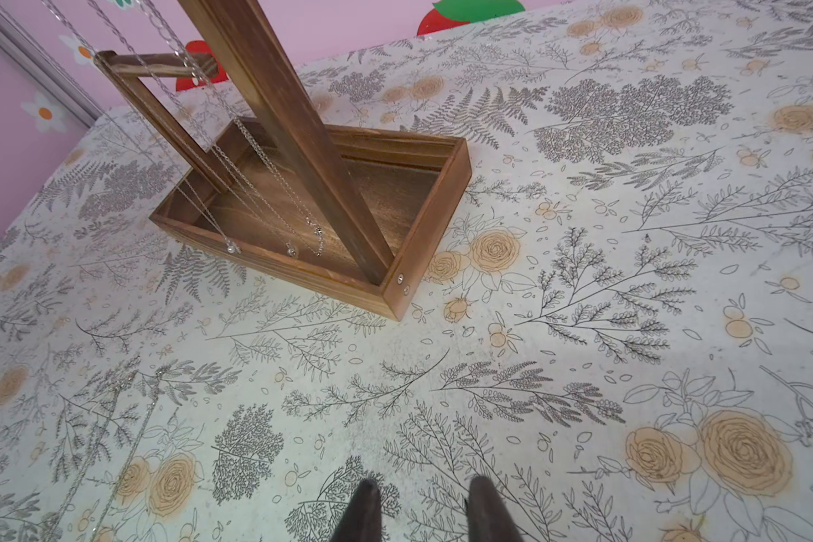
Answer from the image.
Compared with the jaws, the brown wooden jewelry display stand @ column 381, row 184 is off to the left.
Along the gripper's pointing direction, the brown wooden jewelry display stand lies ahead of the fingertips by 30.8 cm.
